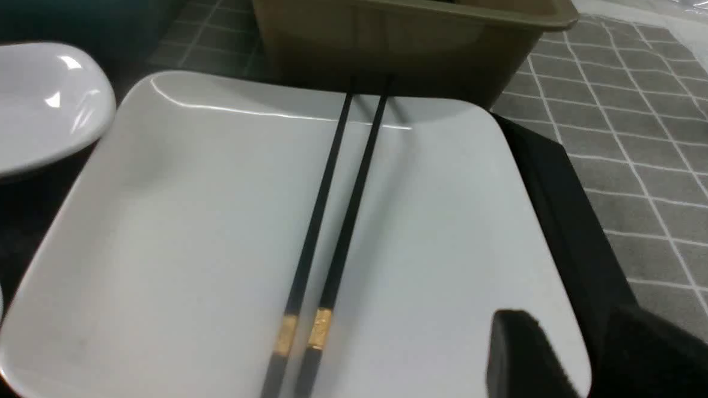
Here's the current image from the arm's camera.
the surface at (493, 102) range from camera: 39.9 centimetres
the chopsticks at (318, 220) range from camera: 29.1 centimetres
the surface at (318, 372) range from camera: 22.7 centimetres
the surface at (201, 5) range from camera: 48.9 centimetres
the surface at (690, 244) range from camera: 32.8 centimetres
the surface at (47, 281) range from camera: 24.1 centimetres
